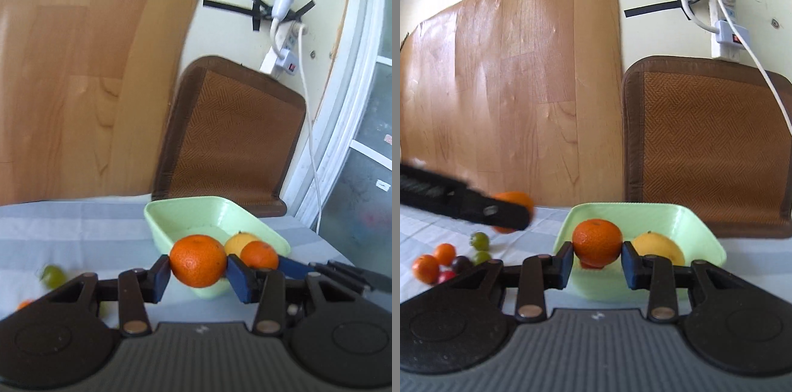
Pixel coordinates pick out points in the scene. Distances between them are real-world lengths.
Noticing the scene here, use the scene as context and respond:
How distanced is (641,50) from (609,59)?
6.4 centimetres

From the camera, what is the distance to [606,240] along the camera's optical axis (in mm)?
137

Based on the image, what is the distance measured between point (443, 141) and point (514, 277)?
60.1 cm

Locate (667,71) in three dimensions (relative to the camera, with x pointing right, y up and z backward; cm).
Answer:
(12.1, 21.1, -32.6)

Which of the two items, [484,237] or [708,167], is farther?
[708,167]

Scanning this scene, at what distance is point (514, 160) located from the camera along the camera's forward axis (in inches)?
18.61

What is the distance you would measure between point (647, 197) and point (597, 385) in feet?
1.323

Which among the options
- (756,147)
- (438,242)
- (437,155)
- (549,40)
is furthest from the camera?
(437,155)

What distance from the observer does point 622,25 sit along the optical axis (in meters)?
0.338

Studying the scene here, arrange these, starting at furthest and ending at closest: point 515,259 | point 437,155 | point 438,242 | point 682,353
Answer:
point 437,155 > point 438,242 > point 515,259 > point 682,353

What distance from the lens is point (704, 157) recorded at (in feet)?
1.218

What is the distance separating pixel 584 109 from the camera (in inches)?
15.97

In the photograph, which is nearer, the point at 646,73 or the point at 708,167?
the point at 646,73

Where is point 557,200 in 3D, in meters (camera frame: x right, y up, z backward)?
(-0.082, -0.009, -0.483)

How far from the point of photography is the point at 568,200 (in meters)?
0.477

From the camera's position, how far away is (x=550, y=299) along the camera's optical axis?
211 millimetres

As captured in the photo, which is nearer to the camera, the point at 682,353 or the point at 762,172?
the point at 682,353

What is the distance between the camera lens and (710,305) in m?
0.054

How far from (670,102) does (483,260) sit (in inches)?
14.60

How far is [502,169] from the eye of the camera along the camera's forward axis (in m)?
0.485

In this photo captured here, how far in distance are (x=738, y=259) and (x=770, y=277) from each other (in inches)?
2.33

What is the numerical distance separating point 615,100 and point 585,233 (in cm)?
32.1

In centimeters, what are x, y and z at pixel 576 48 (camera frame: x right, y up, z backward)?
(-3.9, 28.4, -36.6)
